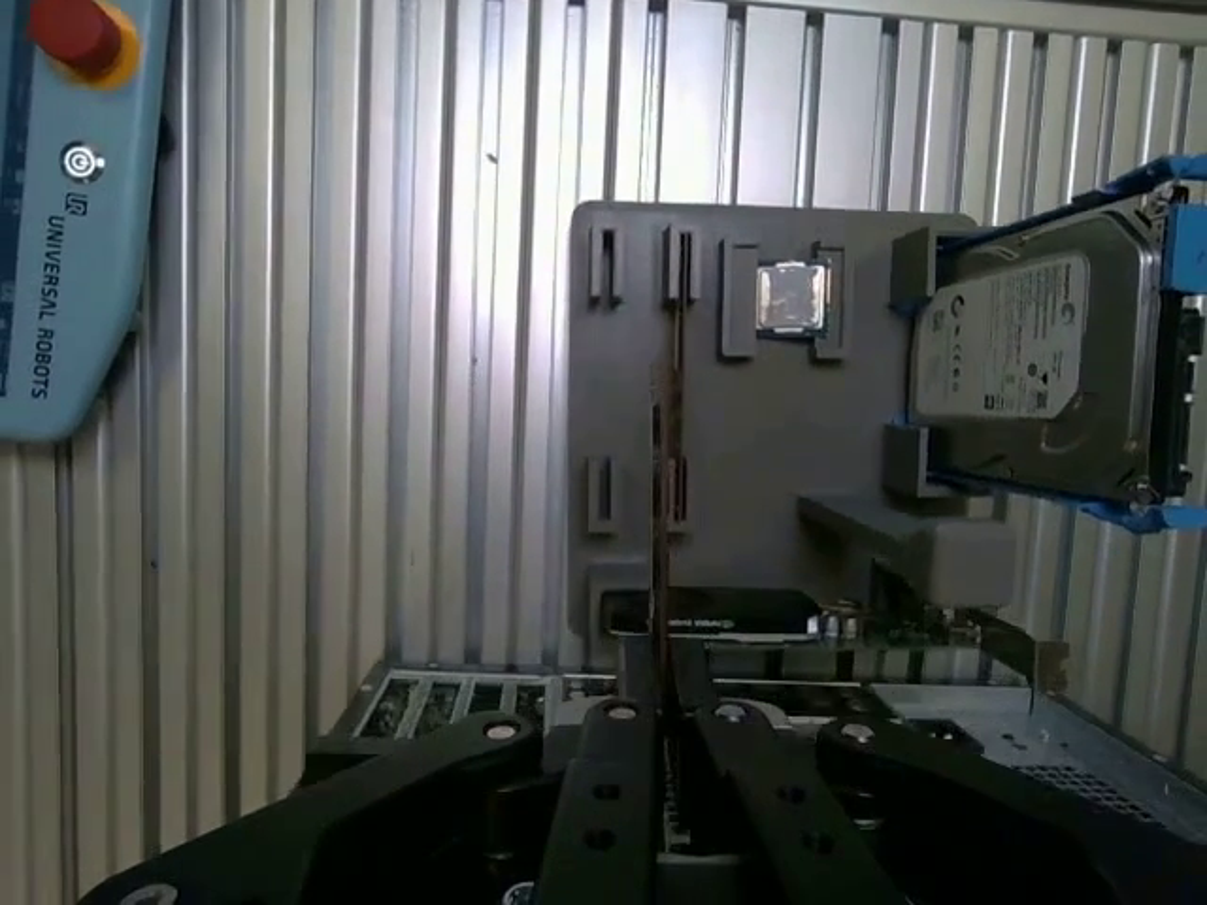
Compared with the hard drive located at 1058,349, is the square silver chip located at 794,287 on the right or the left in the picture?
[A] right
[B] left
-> B
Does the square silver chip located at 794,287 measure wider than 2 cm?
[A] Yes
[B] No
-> A
